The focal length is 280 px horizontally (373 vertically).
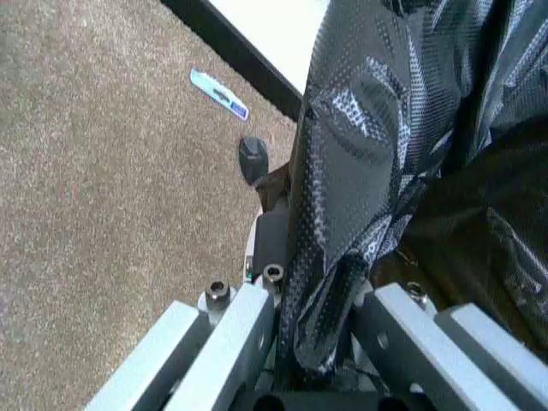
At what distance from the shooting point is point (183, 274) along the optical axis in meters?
0.360

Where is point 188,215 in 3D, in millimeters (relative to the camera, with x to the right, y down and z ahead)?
(-114, 9, 378)

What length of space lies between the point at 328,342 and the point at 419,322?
2.7 cm

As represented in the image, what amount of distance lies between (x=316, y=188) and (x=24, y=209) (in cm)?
31.1

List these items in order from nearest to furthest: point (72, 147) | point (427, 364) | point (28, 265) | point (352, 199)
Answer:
point (427, 364), point (352, 199), point (28, 265), point (72, 147)

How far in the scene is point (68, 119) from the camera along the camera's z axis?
30.2 centimetres

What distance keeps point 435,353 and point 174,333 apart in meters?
0.064

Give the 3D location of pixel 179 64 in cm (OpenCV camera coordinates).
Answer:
(-13.7, -15.6, 40.5)

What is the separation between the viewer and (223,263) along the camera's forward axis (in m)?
0.402

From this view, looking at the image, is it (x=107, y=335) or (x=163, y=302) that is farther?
(x=163, y=302)

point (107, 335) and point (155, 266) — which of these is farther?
point (155, 266)

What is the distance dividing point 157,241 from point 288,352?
297 millimetres

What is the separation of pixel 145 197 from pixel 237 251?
0.144 m

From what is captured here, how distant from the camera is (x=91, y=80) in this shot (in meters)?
0.324

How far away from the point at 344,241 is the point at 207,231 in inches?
13.01

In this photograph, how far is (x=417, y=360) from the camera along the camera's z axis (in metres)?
0.066

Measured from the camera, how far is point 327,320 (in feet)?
0.280

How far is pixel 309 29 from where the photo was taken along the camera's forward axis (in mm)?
413

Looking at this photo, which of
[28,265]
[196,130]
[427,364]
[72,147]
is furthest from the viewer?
[196,130]

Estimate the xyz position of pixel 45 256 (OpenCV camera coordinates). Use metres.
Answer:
(-0.223, 0.037, 0.269)

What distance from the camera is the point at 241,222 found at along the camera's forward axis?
435 millimetres

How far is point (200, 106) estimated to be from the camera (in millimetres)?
419

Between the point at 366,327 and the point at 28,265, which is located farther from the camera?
the point at 28,265
